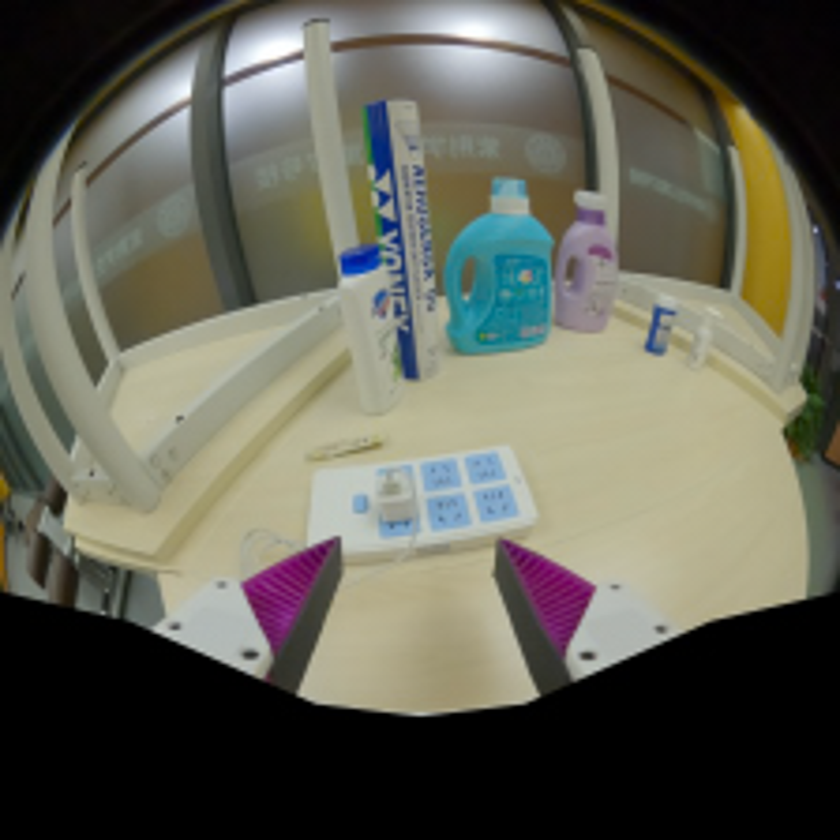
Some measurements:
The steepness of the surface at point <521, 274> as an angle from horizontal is 86 deg.
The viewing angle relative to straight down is 49 deg.
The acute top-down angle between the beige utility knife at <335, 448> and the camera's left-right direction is 11 deg.
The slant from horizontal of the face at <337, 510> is 2 deg.
